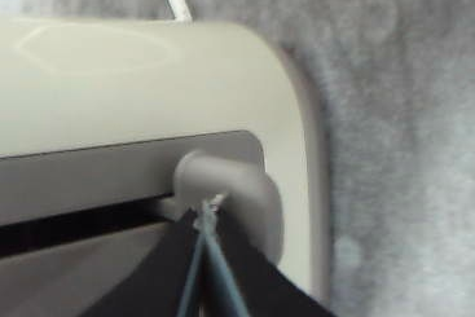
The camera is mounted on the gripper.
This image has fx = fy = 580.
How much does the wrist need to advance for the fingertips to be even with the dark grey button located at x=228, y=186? ~0.4 inches
